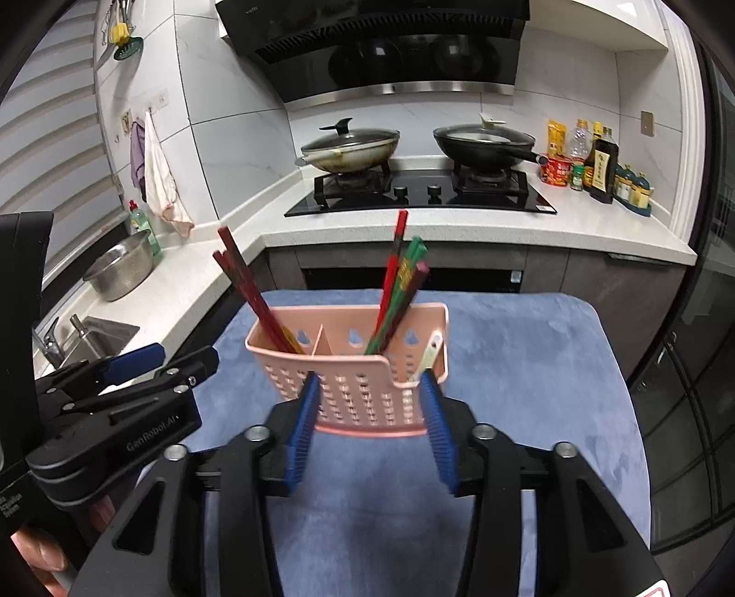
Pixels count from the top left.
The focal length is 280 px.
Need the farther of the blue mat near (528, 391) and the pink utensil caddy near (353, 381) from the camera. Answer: That would be the blue mat.
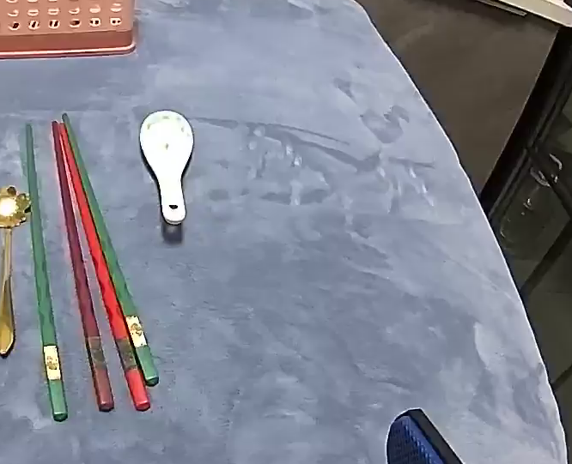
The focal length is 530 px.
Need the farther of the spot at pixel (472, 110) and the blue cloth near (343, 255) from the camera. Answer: That would be the spot at pixel (472, 110).
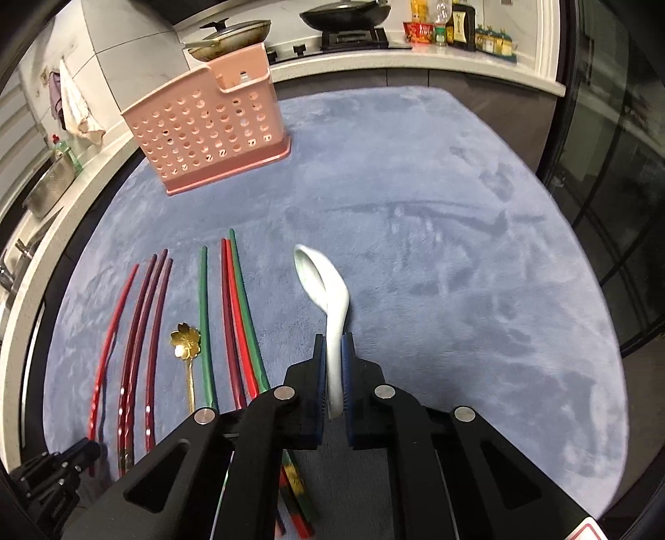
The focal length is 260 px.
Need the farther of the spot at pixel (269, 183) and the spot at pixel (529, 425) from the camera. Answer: That would be the spot at pixel (269, 183).
